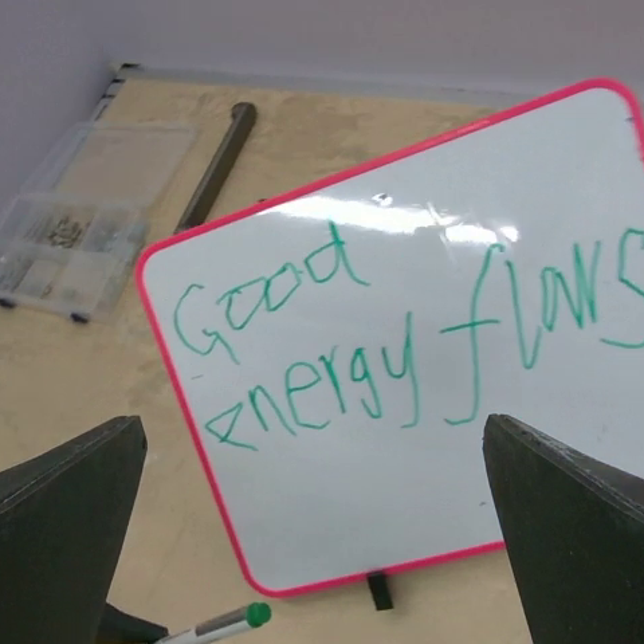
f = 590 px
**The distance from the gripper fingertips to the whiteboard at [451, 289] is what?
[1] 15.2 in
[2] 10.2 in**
[2] 10.2 in

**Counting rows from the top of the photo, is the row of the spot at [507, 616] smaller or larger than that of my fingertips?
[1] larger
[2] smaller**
[1] larger

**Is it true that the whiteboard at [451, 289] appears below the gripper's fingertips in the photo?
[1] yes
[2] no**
[2] no

